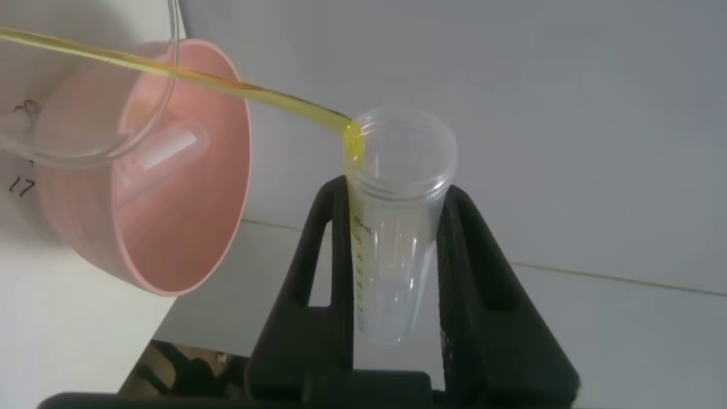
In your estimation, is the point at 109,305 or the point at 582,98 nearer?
the point at 109,305

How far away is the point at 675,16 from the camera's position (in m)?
0.25

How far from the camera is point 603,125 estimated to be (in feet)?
1.01

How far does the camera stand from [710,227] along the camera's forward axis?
0.35m

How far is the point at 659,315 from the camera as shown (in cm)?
44.1

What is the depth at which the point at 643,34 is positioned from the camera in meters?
0.26

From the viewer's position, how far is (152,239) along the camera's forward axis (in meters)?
0.24

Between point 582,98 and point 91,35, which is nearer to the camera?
point 91,35

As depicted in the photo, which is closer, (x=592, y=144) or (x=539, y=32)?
(x=539, y=32)

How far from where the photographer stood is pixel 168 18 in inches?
10.95

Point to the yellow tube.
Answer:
(395, 227)

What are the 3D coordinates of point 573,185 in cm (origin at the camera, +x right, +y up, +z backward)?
(20.1, 2.2, -34.8)

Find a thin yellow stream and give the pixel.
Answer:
(170, 74)

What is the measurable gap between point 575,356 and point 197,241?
52.8 cm

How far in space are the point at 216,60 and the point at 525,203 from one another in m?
0.30

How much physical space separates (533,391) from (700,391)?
0.69 m

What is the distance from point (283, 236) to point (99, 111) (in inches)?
12.23

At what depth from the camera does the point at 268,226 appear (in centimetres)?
44.1

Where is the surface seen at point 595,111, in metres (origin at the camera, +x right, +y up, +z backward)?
(0.193, 0.079, -0.301)
